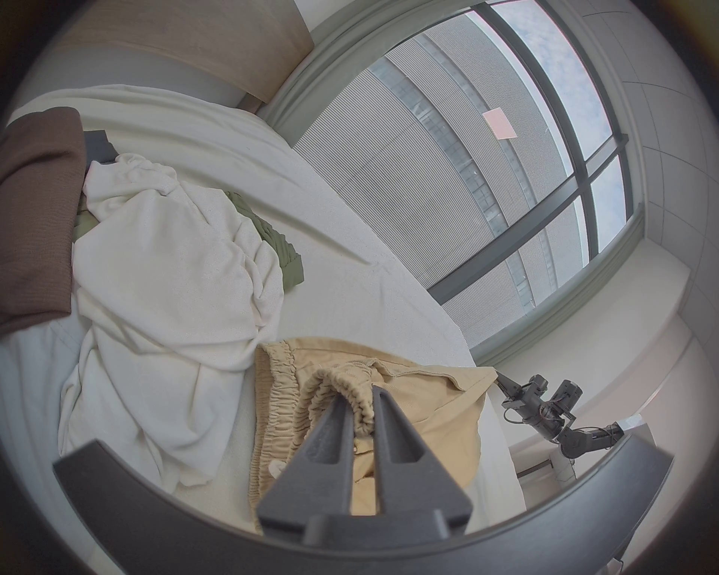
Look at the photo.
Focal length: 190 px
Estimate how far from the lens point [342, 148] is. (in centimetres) 90.8 centimetres
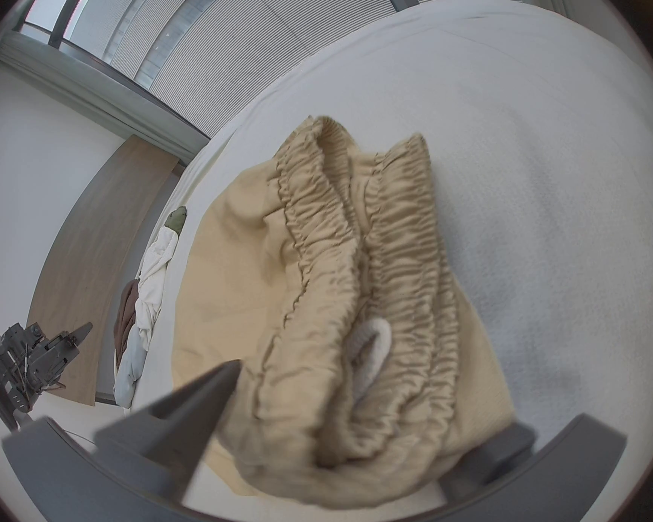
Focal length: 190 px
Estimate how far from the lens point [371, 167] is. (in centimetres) 10.9 centimetres
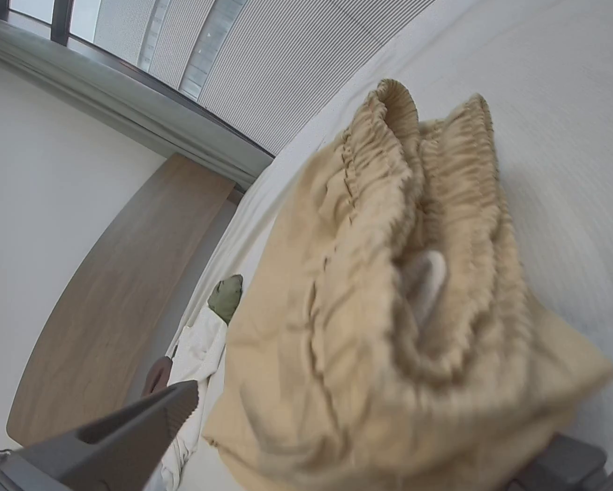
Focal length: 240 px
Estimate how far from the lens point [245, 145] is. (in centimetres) 112.2 centimetres
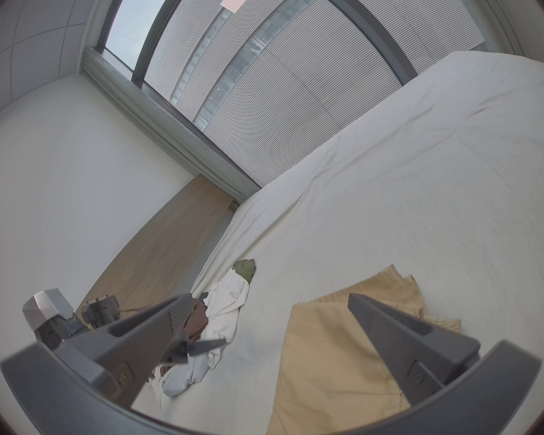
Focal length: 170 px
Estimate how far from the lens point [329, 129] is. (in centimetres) 103.0 centimetres
